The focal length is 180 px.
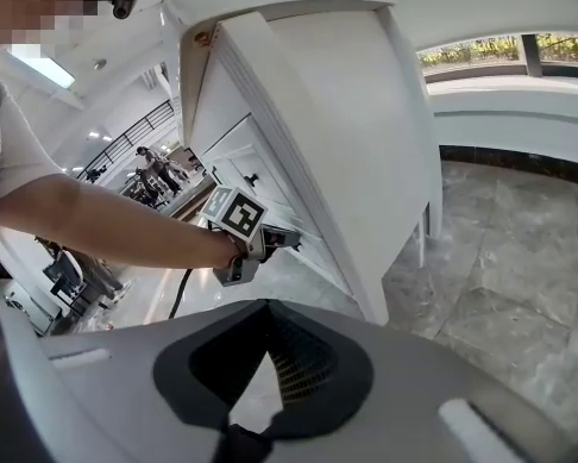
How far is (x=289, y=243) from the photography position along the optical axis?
367 mm

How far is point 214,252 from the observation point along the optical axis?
0.260m

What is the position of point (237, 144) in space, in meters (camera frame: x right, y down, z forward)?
(-0.088, -0.148, 0.277)

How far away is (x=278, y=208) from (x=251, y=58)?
11.31 inches

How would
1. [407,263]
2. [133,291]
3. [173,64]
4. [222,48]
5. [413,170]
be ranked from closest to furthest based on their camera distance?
1. [222,48]
2. [173,64]
3. [413,170]
4. [407,263]
5. [133,291]

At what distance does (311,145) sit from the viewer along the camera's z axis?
186 millimetres

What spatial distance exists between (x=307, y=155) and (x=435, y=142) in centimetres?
52.3

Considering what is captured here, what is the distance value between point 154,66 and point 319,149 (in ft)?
13.975

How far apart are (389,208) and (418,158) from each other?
180 mm

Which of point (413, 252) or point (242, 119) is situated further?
point (413, 252)

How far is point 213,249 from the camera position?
258 millimetres

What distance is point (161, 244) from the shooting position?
0.650 ft

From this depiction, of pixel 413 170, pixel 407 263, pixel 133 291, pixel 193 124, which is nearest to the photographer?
pixel 413 170

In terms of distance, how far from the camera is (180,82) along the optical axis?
7.15 inches

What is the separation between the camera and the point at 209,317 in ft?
0.279

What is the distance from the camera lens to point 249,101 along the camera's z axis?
6.62 inches

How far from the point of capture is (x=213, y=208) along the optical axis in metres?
0.258

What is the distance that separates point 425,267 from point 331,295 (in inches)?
15.20

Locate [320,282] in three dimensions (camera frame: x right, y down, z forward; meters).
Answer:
(0.145, 0.235, 0.814)

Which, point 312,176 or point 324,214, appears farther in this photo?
point 324,214

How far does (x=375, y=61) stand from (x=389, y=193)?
240 mm

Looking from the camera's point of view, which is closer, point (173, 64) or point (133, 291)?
point (173, 64)

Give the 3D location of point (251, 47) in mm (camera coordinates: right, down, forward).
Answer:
(-32, -173, 117)
